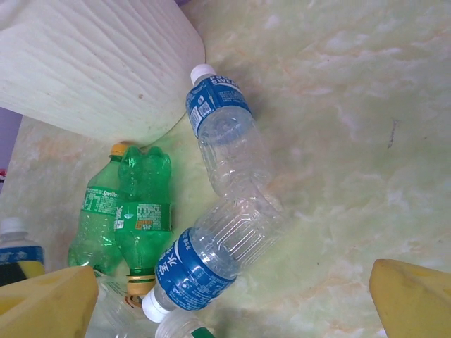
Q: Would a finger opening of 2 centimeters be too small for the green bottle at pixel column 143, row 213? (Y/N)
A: Y
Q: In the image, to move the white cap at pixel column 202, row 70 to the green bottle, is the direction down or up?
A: down
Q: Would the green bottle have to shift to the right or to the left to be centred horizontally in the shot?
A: right
